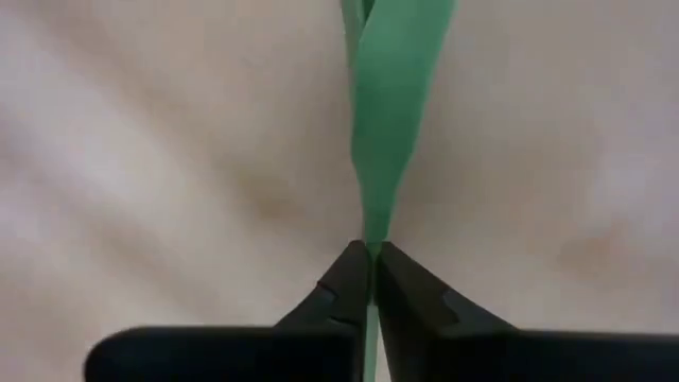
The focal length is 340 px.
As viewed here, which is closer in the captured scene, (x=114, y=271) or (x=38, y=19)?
(x=38, y=19)

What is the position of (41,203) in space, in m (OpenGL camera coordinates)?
(-0.111, -0.004, -0.126)

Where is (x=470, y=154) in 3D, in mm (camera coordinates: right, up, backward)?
(39, 11, -103)

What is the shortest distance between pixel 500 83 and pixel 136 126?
114 millimetres

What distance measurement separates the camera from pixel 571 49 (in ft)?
0.300

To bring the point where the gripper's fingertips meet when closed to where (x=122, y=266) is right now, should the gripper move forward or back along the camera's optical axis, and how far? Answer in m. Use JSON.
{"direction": "forward", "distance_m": 0.021}

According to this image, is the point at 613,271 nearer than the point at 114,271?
Yes

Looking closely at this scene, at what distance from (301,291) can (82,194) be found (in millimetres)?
87

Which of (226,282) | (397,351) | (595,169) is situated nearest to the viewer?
(397,351)

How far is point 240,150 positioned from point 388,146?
4.7 centimetres

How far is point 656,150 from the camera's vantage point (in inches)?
3.79

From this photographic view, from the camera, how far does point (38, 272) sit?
137mm

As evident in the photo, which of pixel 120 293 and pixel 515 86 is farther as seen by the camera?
pixel 120 293

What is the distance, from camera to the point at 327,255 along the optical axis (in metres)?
0.119

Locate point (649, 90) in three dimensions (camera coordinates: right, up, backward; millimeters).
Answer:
(84, 28, -92)

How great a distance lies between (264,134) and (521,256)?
0.091m

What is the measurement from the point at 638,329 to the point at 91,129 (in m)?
0.195

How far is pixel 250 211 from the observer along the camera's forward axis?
0.384 ft

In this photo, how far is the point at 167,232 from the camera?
4.87 inches

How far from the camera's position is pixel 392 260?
8.8cm

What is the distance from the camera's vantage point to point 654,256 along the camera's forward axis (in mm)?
105

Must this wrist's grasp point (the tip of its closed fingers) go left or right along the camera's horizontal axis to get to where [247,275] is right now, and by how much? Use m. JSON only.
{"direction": "left", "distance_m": 0.045}

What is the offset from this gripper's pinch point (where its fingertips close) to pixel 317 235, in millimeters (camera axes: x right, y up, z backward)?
(-18, 4, -8)

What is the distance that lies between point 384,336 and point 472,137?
62 mm

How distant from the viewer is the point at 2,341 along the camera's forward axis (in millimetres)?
151

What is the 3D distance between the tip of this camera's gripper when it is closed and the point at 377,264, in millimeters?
17

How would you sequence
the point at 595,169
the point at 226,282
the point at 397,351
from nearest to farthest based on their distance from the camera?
the point at 397,351, the point at 595,169, the point at 226,282
